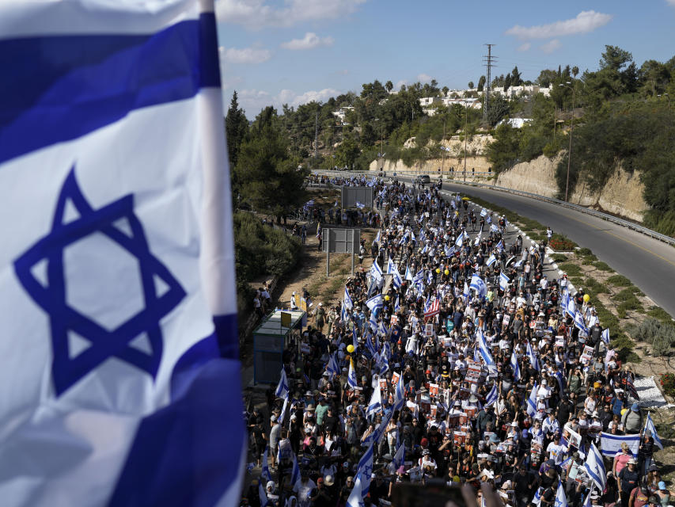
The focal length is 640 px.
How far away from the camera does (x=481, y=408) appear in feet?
45.3

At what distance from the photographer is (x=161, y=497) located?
308 centimetres

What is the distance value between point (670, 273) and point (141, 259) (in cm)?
3300

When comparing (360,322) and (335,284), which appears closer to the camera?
(360,322)

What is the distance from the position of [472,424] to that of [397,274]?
10.4 metres

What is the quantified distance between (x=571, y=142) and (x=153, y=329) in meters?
59.9

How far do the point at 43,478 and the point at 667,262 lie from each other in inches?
1413

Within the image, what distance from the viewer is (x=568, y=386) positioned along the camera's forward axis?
17.0 meters

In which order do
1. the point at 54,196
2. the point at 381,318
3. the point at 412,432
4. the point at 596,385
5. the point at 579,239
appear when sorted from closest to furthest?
1. the point at 54,196
2. the point at 412,432
3. the point at 596,385
4. the point at 381,318
5. the point at 579,239

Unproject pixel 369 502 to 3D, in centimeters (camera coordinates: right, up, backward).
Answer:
(50, -393, -1015)

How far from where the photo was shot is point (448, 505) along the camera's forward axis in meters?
2.48

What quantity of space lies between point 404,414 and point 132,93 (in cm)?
1100

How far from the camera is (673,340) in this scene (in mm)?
21828

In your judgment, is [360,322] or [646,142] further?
[646,142]

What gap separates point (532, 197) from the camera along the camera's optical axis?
60587 millimetres

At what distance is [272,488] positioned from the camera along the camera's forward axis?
1012 centimetres

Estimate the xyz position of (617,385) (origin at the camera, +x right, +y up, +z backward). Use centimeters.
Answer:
(672, -316, -1539)

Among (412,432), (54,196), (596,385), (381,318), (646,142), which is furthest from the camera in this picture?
(646,142)

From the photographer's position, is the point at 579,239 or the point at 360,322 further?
the point at 579,239

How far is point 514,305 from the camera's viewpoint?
811 inches

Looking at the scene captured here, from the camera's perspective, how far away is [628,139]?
172ft

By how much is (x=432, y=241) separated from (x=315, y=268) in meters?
9.58

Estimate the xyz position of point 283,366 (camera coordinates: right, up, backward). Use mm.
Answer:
(-1405, -2945, -16805)
